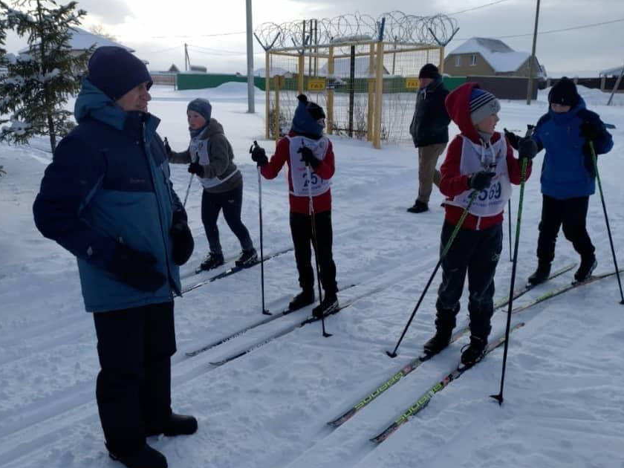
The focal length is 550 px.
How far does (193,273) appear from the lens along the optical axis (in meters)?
5.75

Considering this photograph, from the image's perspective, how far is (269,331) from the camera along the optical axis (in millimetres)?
4392

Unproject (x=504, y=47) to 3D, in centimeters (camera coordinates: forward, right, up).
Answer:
(6290, 2140, 2076)

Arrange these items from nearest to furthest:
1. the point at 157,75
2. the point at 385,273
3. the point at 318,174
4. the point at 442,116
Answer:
the point at 318,174 → the point at 385,273 → the point at 442,116 → the point at 157,75

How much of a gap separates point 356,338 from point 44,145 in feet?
42.6

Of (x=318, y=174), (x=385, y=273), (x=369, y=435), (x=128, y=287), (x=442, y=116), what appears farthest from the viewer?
(x=442, y=116)

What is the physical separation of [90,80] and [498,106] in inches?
97.9

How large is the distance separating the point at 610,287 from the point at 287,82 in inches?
462

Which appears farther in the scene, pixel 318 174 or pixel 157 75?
pixel 157 75

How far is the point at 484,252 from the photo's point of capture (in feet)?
12.5

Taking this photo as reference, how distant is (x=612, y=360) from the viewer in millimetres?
3911

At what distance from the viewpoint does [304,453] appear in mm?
2915

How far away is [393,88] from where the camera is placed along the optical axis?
48.2 ft

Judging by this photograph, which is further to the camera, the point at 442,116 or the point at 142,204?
the point at 442,116

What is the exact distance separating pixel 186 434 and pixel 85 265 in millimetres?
1197

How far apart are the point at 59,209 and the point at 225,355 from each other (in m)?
2.03

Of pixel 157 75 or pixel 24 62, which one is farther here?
pixel 157 75

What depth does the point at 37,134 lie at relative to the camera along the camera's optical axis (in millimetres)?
8994

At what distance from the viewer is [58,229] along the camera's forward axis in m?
2.25

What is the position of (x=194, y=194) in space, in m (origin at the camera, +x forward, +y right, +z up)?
(9.03, -1.95, 0.66)

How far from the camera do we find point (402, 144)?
49.7ft

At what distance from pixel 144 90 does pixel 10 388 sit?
2.24 m

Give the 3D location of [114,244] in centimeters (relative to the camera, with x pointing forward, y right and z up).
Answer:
(238, -87, -5)
